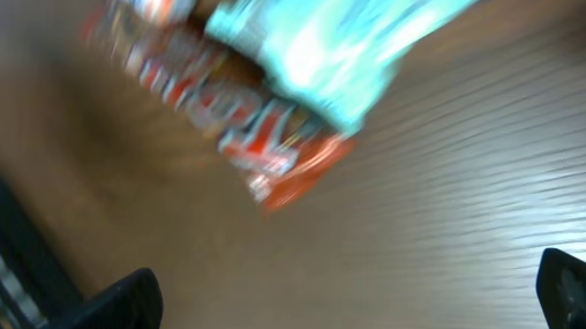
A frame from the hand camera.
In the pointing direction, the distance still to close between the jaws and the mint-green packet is 6 centimetres.
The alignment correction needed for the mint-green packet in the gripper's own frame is 0 centimetres left and 6 centimetres up.
